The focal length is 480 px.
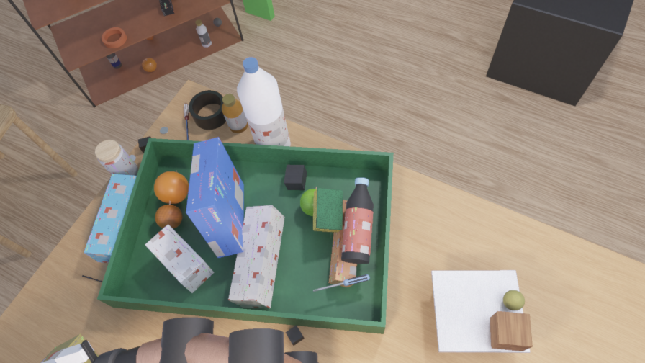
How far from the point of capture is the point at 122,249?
1082 mm

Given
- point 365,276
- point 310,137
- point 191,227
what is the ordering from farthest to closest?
point 310,137
point 191,227
point 365,276

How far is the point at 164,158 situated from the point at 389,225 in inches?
23.91

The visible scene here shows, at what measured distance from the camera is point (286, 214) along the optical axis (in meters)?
1.149

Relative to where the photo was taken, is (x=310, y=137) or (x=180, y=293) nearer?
(x=180, y=293)

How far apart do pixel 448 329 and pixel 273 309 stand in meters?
0.368

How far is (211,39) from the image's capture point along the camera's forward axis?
2.428 meters

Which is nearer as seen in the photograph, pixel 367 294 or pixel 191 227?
pixel 367 294

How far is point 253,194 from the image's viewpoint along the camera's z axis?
3.874 feet

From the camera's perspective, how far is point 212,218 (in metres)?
0.954

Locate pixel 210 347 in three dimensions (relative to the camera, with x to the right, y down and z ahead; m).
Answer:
(-0.161, 0.238, 0.691)

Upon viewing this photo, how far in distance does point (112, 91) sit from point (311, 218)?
1.615 metres

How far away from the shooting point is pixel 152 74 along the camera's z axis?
234.6 cm

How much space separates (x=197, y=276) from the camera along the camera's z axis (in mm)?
1042

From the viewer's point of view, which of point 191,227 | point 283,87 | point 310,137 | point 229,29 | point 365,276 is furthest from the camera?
point 229,29

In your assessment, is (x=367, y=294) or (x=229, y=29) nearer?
(x=367, y=294)

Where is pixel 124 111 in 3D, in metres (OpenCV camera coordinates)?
(-0.929, -0.325, 2.257)

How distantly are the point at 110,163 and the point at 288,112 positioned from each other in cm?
114.7

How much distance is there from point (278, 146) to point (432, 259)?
44.2 centimetres

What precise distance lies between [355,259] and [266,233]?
0.657 feet

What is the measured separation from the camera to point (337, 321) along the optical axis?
3.135 feet

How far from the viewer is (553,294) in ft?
3.368

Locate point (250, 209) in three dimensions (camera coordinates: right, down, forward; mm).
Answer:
(-162, 63, 1090)
